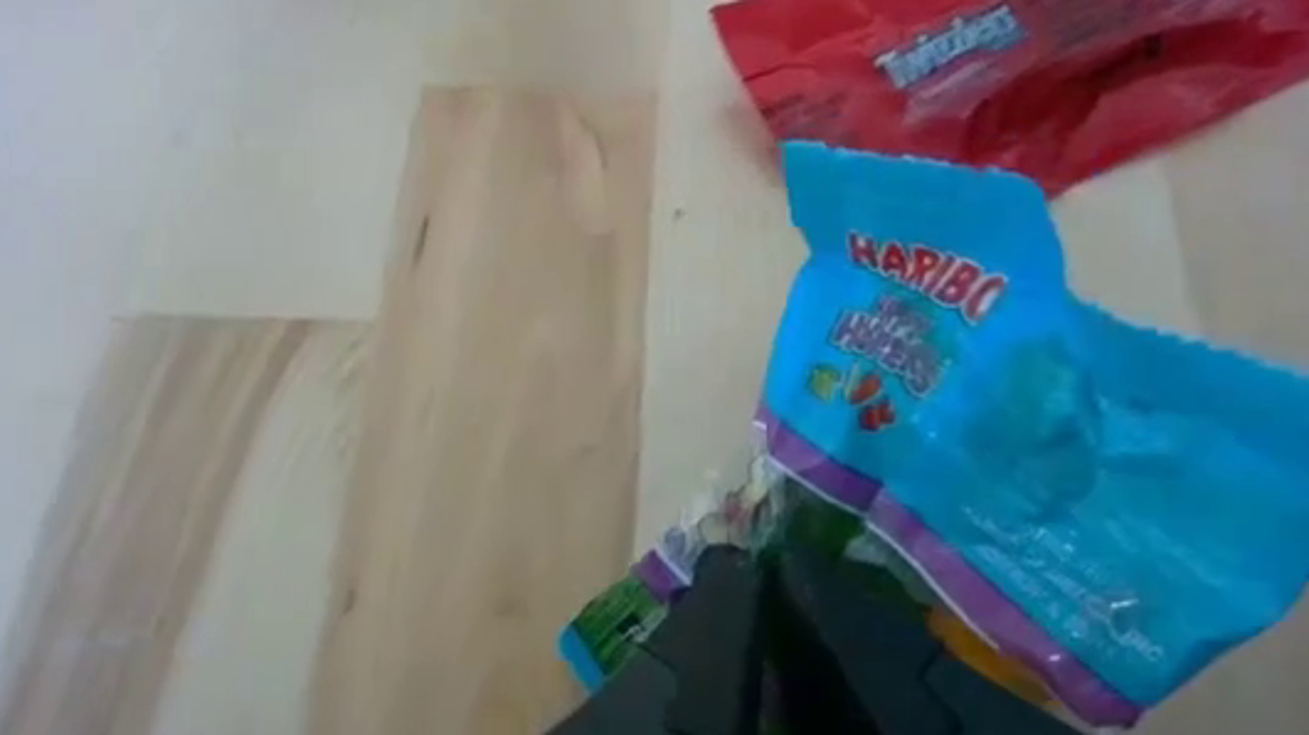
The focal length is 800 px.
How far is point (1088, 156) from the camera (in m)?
0.137
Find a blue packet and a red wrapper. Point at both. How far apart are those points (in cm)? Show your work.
Blue packet: pixel (1090, 467), depth: about 8.6 cm
Red wrapper: pixel (1041, 85), depth: about 13.6 cm
Gap across the image: about 6.6 cm
Depth gap = 13.6 - 8.6 = 5.0 cm
Total distance = sqrt(gap across the image^2 + depth gap^2) = sqrt(6.6^2 + 5.0^2) = 8.3 cm
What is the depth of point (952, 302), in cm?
9.6
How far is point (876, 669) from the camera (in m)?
0.071
